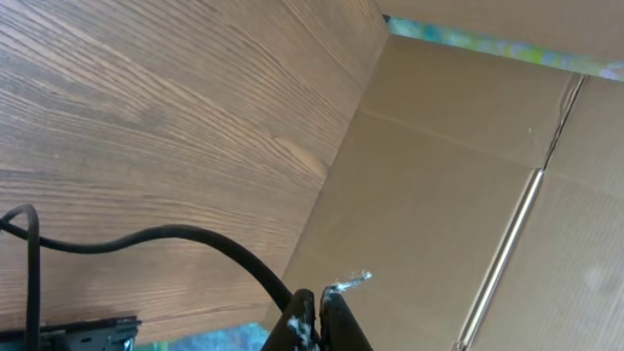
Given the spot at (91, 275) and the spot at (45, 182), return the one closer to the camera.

the spot at (45, 182)

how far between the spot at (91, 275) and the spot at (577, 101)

91.0 cm

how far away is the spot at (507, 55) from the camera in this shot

83.9 cm

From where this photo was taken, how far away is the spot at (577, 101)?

76.1 cm

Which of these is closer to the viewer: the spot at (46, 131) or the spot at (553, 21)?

the spot at (46, 131)

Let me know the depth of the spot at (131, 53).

48.9 cm

